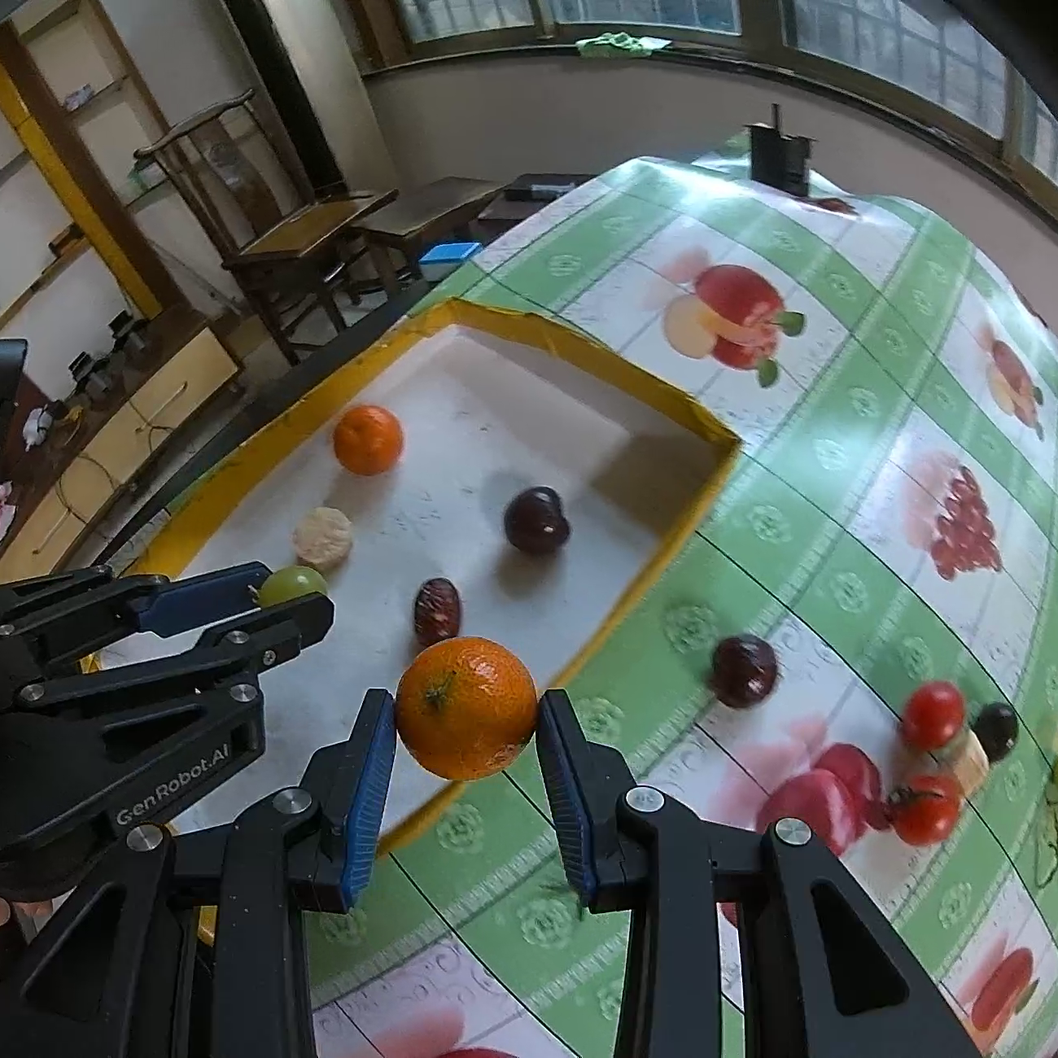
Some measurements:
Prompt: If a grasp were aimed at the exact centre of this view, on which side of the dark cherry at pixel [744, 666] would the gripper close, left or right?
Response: left

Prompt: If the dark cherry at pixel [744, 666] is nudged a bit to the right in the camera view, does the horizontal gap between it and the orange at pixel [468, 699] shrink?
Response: no

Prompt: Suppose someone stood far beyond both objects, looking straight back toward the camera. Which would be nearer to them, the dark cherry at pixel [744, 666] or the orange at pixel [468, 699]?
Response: the dark cherry

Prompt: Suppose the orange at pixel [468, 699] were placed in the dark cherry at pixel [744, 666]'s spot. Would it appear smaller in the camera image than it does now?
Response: yes

